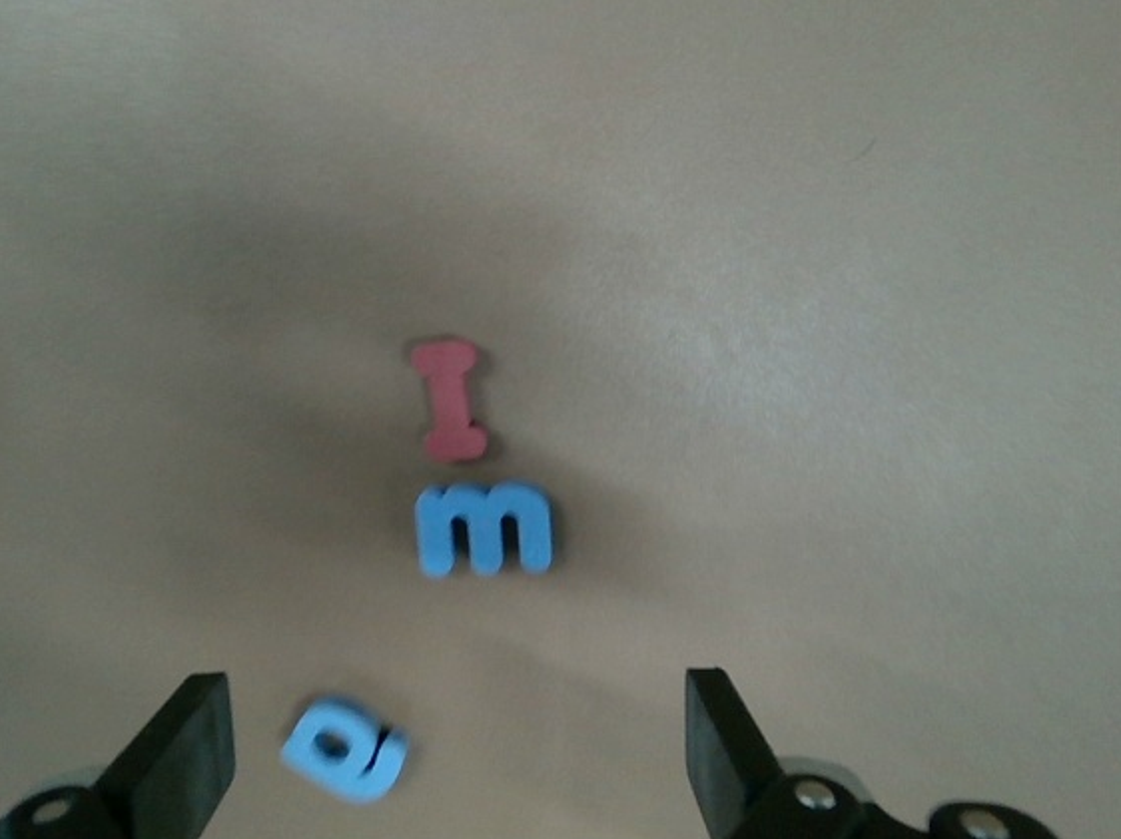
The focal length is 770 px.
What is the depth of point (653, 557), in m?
0.219
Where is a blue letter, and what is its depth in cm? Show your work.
Pixel: (513, 499)
Endpoints: (418, 532), (552, 526)
Span in pixels = sqrt((552 - 418)^2 + (532 - 526)^2) = 134 px
Real span ≈ 3.6 cm
Depth = focal length * real span / span in pixels = 770 * 3.6 / 134 = 20.7 cm
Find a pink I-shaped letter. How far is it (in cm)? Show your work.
Pixel: (455, 439)
Endpoints: (442, 342), (457, 461)
Span in pixels = sqrt((457 - 442)^2 + (461 - 342)^2) = 120 px
Real span ≈ 3.2 cm
Depth = focal length * real span / span in pixels = 770 * 3.2 / 120 = 20.5 cm
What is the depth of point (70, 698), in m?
0.235
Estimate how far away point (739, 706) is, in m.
0.130
